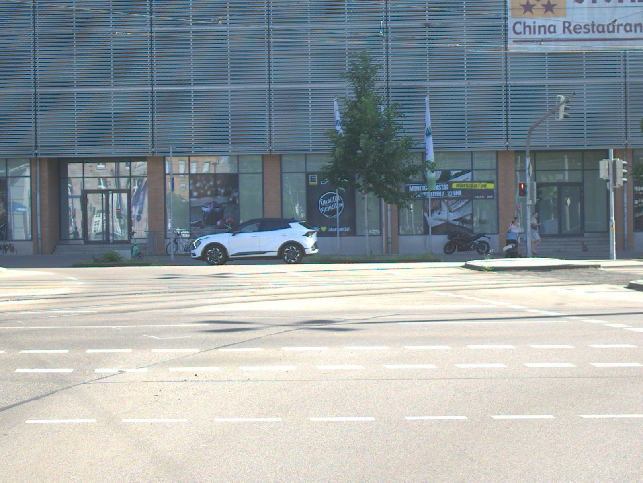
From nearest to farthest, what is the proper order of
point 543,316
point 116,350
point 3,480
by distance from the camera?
1. point 3,480
2. point 116,350
3. point 543,316

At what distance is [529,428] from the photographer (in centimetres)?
1006

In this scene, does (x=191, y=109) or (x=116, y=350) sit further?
(x=191, y=109)

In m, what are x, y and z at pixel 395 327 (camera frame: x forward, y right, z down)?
(17.95, 0.96, 1.11)

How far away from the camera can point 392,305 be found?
2177 centimetres

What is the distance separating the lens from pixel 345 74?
62.4 meters

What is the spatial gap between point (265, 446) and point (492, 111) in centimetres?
5394

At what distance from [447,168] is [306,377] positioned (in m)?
50.8

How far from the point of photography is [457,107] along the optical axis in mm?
62221

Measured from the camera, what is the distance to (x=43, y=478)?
7990 mm

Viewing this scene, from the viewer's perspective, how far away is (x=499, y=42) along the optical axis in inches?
2445

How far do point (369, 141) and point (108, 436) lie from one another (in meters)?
44.9

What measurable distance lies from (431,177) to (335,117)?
5148 millimetres

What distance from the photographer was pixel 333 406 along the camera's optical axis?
10962 millimetres

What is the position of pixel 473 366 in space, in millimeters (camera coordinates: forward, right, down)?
(13469, 1490, 1216)

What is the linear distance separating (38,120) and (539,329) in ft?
160

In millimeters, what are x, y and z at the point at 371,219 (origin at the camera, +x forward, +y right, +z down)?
(63023, 2297, -1005)

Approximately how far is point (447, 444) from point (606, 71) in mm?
54934

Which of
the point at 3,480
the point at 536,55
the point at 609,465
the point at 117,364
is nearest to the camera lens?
the point at 3,480

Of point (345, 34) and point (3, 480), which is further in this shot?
point (345, 34)

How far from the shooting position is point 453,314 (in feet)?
65.9

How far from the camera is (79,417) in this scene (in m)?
10.4
